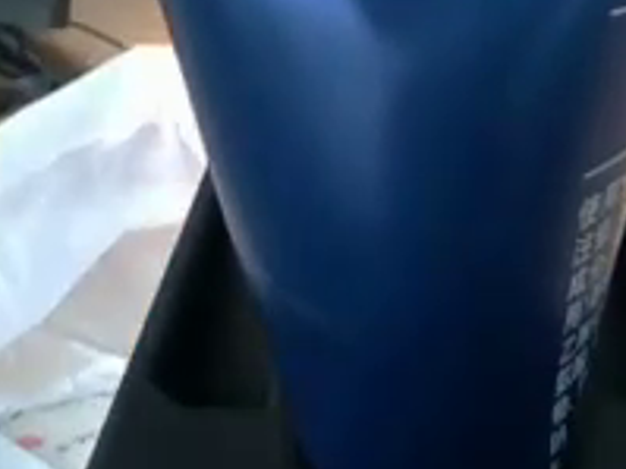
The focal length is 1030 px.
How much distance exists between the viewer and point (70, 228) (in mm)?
510

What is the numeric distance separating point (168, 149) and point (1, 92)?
1.108ft

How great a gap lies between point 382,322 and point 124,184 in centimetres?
47.5

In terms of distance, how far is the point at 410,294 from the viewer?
0.210 feet

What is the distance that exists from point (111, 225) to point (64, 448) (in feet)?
0.455

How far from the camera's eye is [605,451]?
80mm

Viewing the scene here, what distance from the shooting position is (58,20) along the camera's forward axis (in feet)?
2.125

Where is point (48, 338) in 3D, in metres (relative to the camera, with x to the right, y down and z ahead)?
(-0.122, 0.047, 0.484)

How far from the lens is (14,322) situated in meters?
0.475

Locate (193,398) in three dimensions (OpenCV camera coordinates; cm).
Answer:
(-1.0, 1.3, 8.7)

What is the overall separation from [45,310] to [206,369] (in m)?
0.422

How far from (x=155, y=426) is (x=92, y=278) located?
0.448 meters

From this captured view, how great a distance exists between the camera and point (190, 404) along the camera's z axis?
8.6 centimetres

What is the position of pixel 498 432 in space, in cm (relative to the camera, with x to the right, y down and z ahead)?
(1.3, 1.4, 7.3)

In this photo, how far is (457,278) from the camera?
0.063 m

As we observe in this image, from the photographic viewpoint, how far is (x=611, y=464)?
79 mm

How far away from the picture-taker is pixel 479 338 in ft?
0.218
